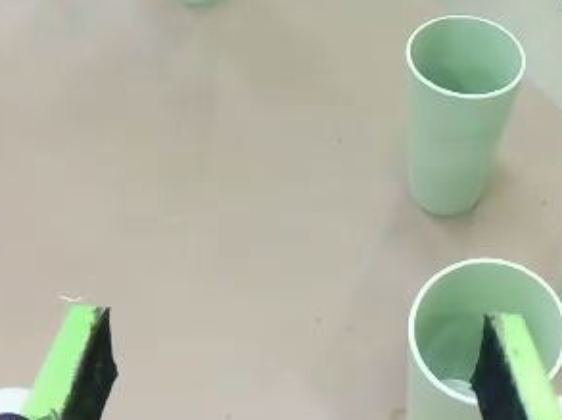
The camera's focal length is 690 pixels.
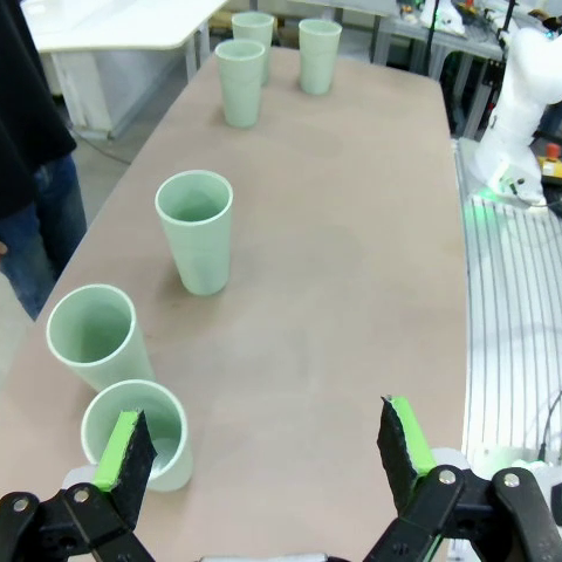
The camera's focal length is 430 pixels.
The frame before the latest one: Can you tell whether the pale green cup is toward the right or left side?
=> right
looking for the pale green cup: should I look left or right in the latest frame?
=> left
